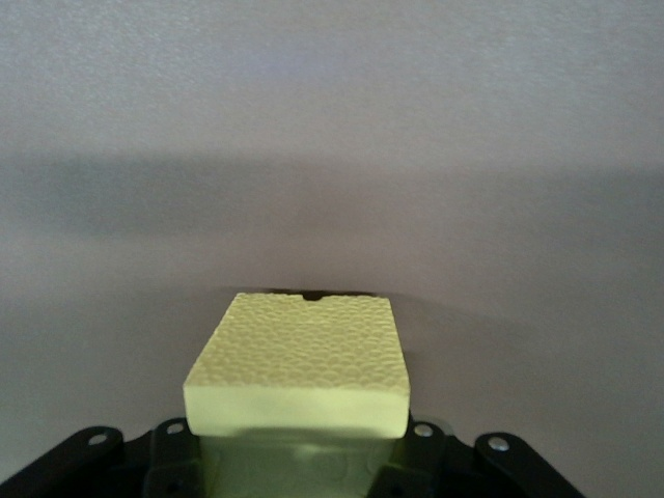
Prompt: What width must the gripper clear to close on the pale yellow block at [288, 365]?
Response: 6.1 cm, roughly.

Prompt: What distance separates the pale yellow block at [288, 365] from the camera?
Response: Approximately 11.7 cm.

